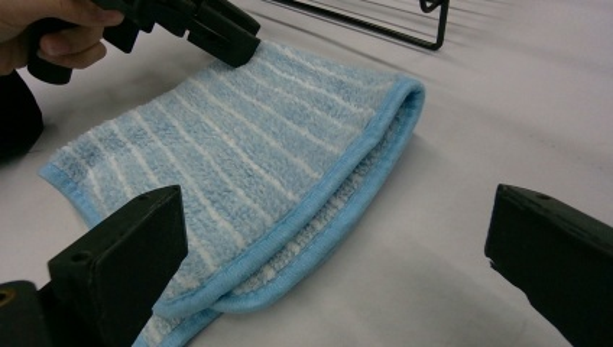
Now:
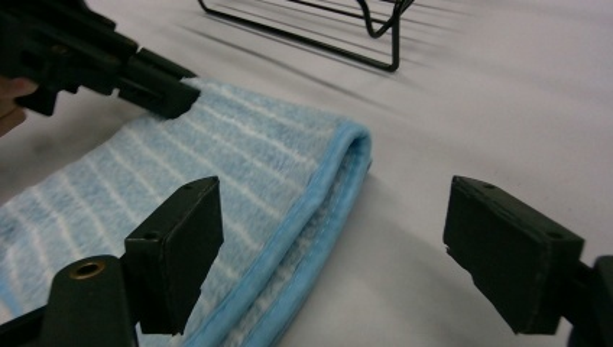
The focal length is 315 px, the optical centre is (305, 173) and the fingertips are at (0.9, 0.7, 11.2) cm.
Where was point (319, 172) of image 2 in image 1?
[377, 117]
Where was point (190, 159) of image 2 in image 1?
[253, 106]
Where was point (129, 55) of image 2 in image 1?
[201, 1]
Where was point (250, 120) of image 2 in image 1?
[310, 78]
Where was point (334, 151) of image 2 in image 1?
[393, 99]
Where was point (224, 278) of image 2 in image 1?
[285, 199]
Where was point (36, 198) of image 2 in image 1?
[114, 130]
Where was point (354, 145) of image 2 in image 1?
[408, 99]
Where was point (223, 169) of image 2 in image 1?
[284, 115]
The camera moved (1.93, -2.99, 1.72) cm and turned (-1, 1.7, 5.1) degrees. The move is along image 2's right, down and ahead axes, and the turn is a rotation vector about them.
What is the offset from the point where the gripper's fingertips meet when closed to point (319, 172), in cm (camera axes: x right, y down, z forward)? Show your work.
Match in image 1: (377, 117)
Lens distortion: small
Without the rotation = (377, 117) rotated by (1, -1.7, -5.1) degrees = (362, 106)
Disparity in y = 106 - 172 = -66 px
Pixels from centre = 106 - 173 = -67 px
Depth = (focal length * move down - pixels from centre * move ahead) / disparity = (315 * (-2.99) - (-67) * 1.72) / (-66) = (-941.85 - (-115.24)) / (-66) = -826.61 / (-66) = 12.5 cm
Right of the camera = (x - centre x) * depth / focal length = (319 - 305) * 12.5 / 315 = 0.6 cm
Down from the camera = (y - centre y) * depth / focal length = (172 - 173) * 12.5 / 315 = 0.0 cm
Offset = (right, down, depth) - fingertips = (0.6, 0.0, 12.5) - (0.9, 0.7, 11.2) = (-0.3, -0.7, 1.3) cm
Is that point where the fingertips would close? maybe
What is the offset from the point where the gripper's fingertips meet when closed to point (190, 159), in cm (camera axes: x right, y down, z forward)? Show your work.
Match in image 1: (253, 106)
Lens distortion: small
Without the rotation = (253, 106) rotated by (1, -1.7, -5.1) degrees = (237, 105)
Disparity in y = 105 - 159 = -54 px
Pixels from centre = 105 - 173 = -68 px
Depth = (focal length * move down - pixels from centre * move ahead) / disparity = (315 * (-2.99) - (-68) * 1.72) / (-54) = (-941.85 - (-116.96)) / (-54) = -824.89 / (-54) = 15.3 cm
Right of the camera = (x - centre x) * depth / focal length = (190 - 305) * 15.3 / 315 = -5.6 cm
Down from the camera = (y - centre y) * depth / focal length = (159 - 173) * 15.3 / 315 = -0.7 cm
Offset = (right, down, depth) - fingertips = (-5.6, -0.7, 15.3) - (0.9, 0.7, 11.2) = (-6.5, -1.4, 4.1) cm
Is that point where the fingertips would close? no
